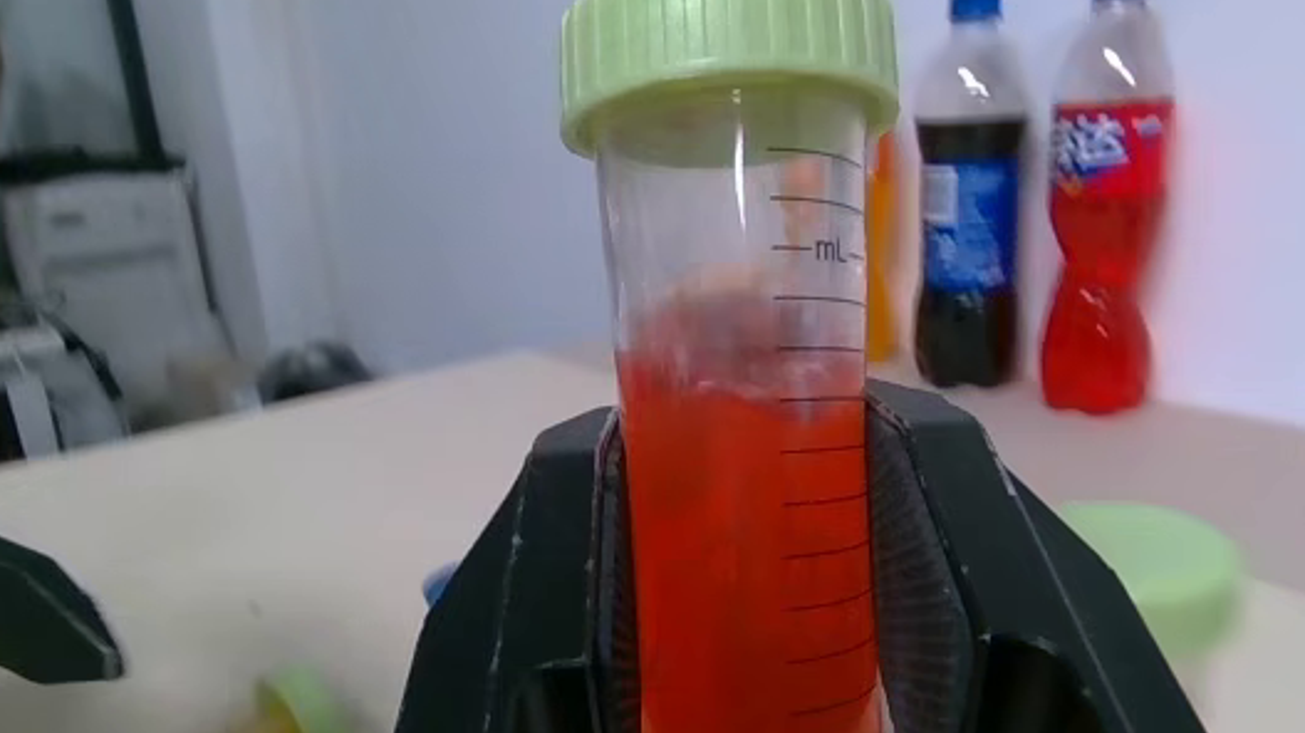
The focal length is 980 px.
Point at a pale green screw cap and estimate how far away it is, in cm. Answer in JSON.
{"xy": [736, 13], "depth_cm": 7.8}
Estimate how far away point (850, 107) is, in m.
0.087
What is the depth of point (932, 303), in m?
0.633
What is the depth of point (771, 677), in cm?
9.2
